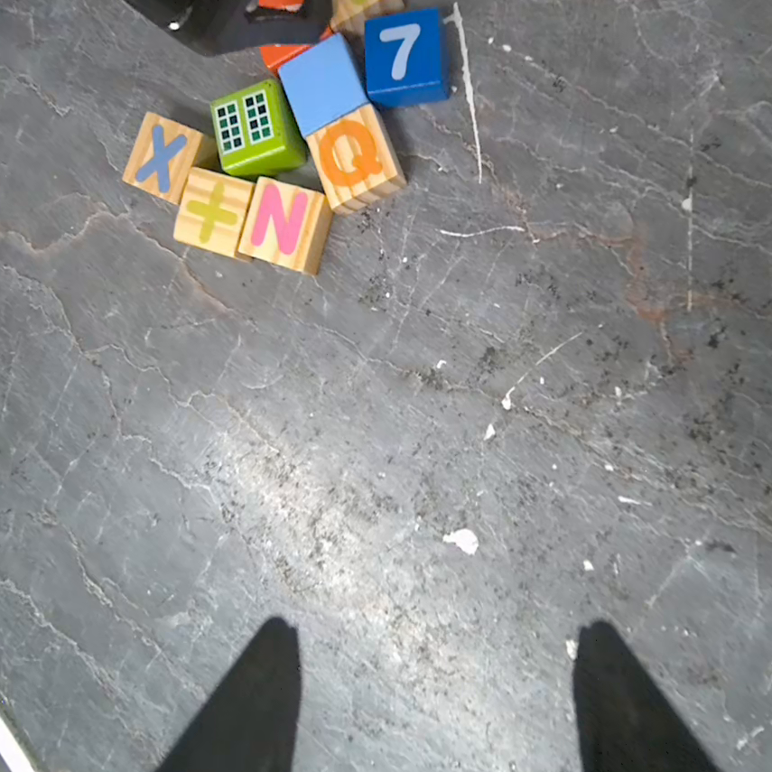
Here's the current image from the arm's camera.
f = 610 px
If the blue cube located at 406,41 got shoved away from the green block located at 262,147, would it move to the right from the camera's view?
yes

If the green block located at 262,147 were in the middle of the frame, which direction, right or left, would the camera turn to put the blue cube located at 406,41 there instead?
right

